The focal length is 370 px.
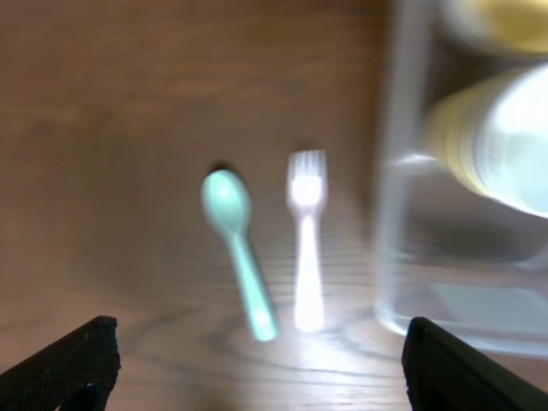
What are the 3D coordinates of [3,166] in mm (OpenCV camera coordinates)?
(-245, -36, 321)

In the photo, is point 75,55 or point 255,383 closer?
point 75,55

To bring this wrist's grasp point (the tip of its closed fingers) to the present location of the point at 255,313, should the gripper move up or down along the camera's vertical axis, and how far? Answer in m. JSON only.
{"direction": "down", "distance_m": 0.064}

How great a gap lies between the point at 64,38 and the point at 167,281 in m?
0.227

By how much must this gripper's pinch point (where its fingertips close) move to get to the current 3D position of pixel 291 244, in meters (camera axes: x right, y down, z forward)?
(0.021, 0.001, 0.232)

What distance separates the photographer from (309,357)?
346 mm

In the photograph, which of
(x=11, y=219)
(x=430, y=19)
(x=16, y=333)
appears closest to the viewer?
(x=430, y=19)

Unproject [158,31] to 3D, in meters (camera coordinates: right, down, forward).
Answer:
(-0.095, -0.142, 0.297)

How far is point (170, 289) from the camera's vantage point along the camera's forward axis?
1.108 ft

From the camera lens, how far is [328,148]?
310 millimetres

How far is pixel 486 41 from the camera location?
275 millimetres

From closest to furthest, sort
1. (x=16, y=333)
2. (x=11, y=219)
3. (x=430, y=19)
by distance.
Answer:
(x=430, y=19) < (x=11, y=219) < (x=16, y=333)

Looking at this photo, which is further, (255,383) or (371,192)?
(255,383)

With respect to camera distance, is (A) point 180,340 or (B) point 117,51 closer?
(B) point 117,51

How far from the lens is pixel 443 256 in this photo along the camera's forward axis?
12.76 inches

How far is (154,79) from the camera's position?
0.303m

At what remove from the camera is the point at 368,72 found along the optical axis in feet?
0.978

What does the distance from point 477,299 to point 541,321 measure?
59 mm

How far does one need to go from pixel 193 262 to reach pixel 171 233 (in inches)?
1.27

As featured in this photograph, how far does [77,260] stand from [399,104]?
1.033 ft

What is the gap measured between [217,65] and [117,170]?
0.412 feet

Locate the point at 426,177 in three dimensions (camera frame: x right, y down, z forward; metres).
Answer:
(0.125, -0.023, 0.312)

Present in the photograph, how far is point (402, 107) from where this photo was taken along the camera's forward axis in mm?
303

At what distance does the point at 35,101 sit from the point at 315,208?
0.259m

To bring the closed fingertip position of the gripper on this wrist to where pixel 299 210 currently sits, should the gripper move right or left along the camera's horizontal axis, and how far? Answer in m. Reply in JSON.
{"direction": "right", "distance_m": 0.027}

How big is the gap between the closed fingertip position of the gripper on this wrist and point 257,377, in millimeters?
288

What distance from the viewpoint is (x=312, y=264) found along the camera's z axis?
328mm
